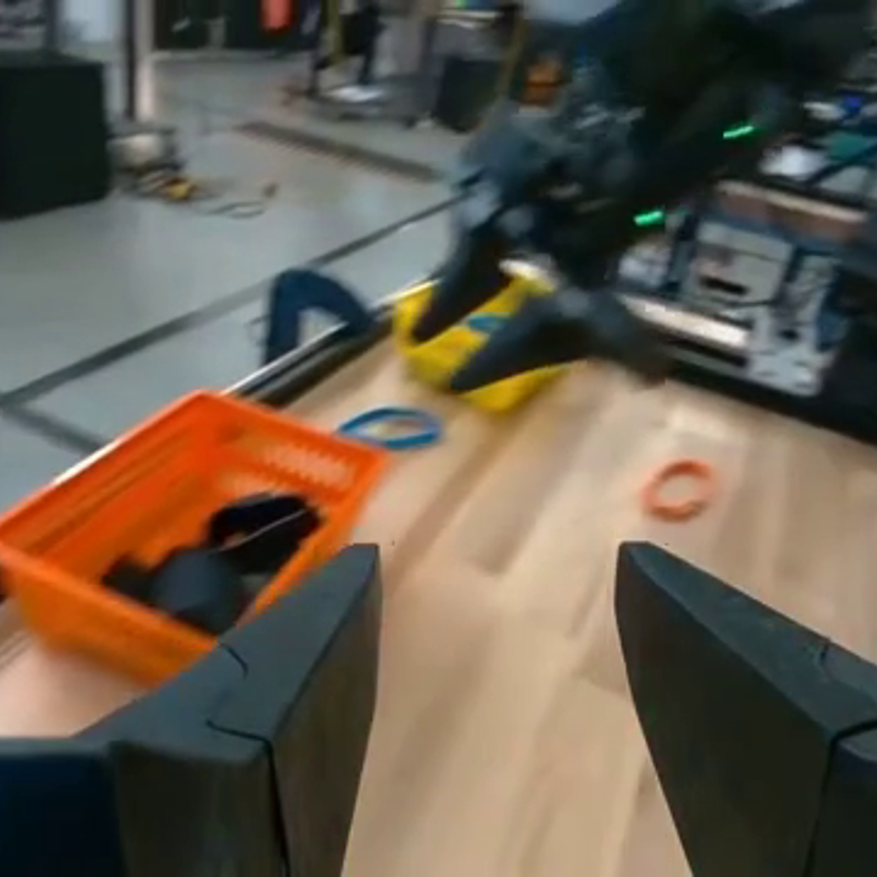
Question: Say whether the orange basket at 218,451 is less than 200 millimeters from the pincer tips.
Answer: no

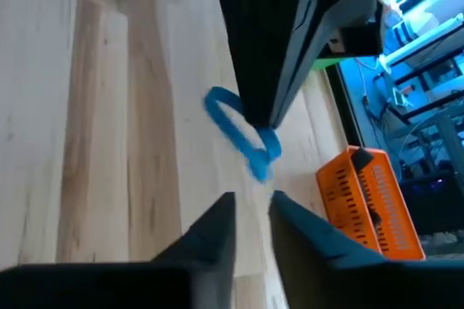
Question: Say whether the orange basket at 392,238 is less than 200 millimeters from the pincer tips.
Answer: no

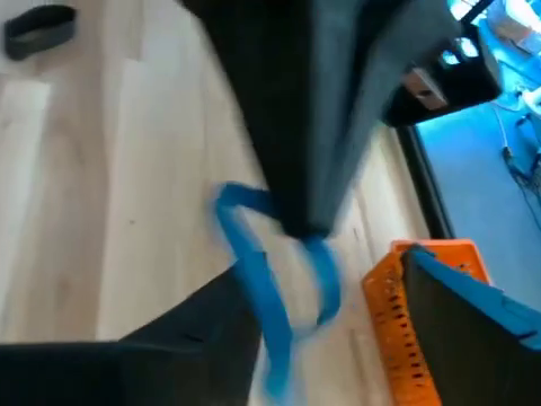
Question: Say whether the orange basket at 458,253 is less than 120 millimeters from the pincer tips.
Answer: no

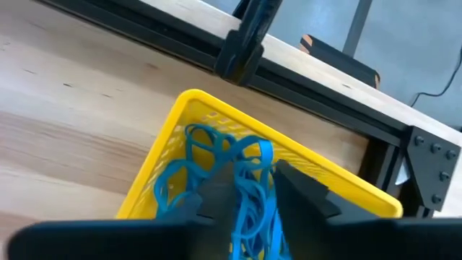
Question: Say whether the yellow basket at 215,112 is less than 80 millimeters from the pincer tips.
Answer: yes

